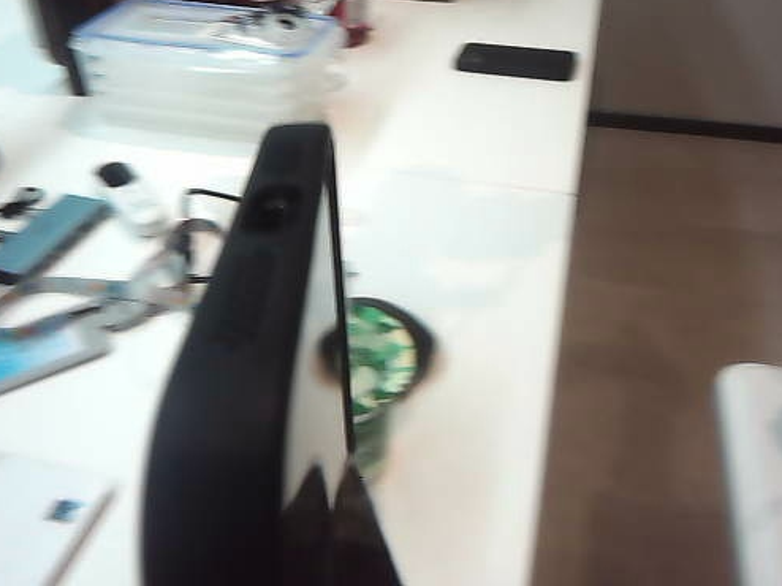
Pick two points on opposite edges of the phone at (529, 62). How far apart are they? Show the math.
Physical span ≈ 15.8 cm
Endpoints: (458, 56), (573, 67)
Span in the image = √((573 - 458)² + (67 - 56)²) = 116 px
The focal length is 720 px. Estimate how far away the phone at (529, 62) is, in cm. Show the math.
Depth = focal length · physical span / span in the image = 720 · 15.8 / 116 = 98.1 cm
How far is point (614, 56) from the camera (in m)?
2.306
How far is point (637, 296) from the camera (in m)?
1.728
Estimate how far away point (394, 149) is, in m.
0.821
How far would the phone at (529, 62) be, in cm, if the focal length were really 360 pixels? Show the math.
Depth = focal length · physical span / span in the image = 360 · 15.8 / 116 = 49.0 cm
